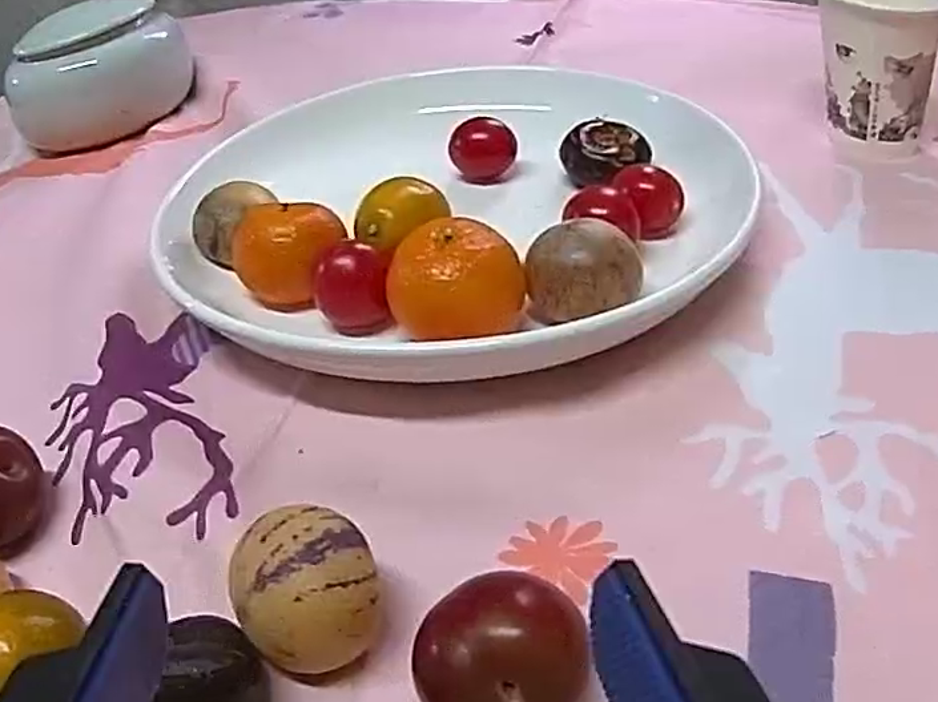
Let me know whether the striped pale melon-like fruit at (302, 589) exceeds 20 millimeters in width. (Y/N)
Y
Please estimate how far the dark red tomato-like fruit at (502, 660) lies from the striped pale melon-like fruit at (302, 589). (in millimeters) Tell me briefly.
Estimated: 48 millimeters.
